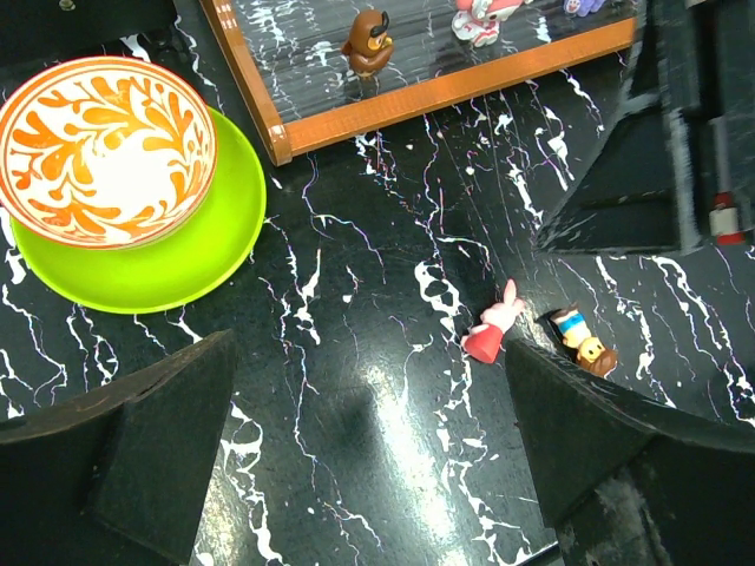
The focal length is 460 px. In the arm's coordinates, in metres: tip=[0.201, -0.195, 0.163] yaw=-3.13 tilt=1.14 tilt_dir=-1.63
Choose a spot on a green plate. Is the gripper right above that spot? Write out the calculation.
Green plate: pixel (166, 274)
Where the gripper would land: (338, 379)
Gap right in the image ~ -0.111 m
Gap up in the image ~ 0.063 m
Image right, in the arm's axes = (cos(yaw), sin(yaw)) = (cos(-3.13), sin(-3.13)) = (-1.000, -0.012)
Image up, in the arm's axes = (-sin(yaw), cos(yaw)) = (0.012, -1.000)
Move = gap right * image right + gap up * image up = -0.111 * (-1.000, -0.012) + 0.063 * (0.012, -1.000) = (0.112, -0.062) m
Target = tip + move = (0.201, -0.195) + (0.112, -0.062) = (0.313, -0.257) m
Distance to move = sqrt(0.112**2 + (-0.062)**2) = 0.128 m
Lined up (within 0.02 m)? 0.128 >= 0.02, so no
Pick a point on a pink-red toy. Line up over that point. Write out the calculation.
Pink-red toy: pixel (484, 341)
Where the gripper would land: (338, 379)
Gap right in the image ~ 0.091 m
Gap up in the image ~ 0.025 m
Image right, in the arm's axes = (cos(yaw), sin(yaw)) = (cos(-3.13), sin(-3.13)) = (-1.000, -0.012)
Image up, in the arm's axes = (-sin(yaw), cos(yaw)) = (0.012, -1.000)
Move = gap right * image right + gap up * image up = 0.091 * (-1.000, -0.012) + 0.025 * (0.012, -1.000) = (-0.091, -0.026) m
Target = tip + move = (0.201, -0.195) + (-0.091, -0.026) = (0.110, -0.221) m
Distance to move = sqrt((-0.091)**2 + (-0.026)**2) = 0.095 m
Already lined up (within 0.02 m)? 0.095 >= 0.02, so no
